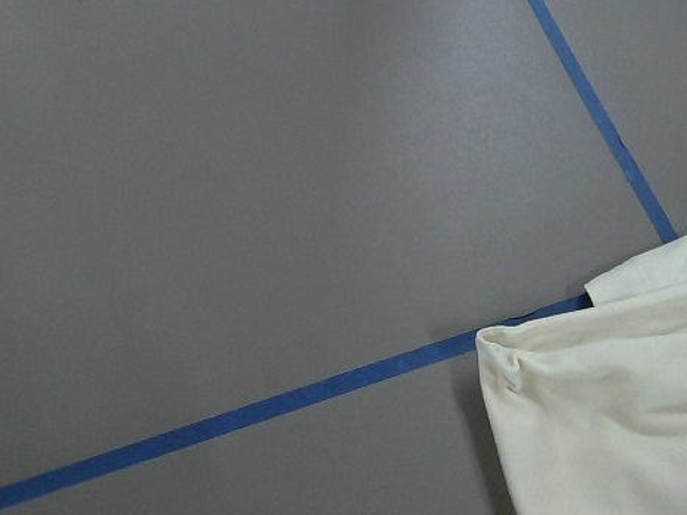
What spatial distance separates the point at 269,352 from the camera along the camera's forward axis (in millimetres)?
367

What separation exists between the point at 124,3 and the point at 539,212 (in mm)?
299

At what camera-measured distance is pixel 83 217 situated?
39.7cm

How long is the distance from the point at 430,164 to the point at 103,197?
0.192m

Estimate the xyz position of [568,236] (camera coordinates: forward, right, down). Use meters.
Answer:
(0.386, 0.128, -0.012)

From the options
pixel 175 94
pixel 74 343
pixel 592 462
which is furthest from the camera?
pixel 175 94

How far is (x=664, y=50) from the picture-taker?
42.7 cm

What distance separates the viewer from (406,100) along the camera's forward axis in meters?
0.418

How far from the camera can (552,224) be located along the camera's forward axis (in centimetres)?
38.9

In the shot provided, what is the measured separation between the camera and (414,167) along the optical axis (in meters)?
0.403

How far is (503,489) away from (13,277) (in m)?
0.286

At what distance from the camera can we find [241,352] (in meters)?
0.368

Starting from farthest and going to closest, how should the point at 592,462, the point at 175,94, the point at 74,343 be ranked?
the point at 175,94 → the point at 74,343 → the point at 592,462

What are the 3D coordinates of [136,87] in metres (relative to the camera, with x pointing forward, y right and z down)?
(0.426, -0.129, -0.106)

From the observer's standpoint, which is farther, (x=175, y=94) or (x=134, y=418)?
(x=175, y=94)

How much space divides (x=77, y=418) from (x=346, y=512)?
5.76 inches

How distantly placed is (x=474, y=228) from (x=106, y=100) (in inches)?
9.36

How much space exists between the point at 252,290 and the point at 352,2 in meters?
0.205

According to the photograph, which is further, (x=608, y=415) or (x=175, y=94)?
(x=175, y=94)

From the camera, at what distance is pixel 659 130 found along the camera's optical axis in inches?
16.05

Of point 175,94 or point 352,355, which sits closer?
point 352,355

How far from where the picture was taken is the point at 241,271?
0.383 m

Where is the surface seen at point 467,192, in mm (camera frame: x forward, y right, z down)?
(396, 72, -38)
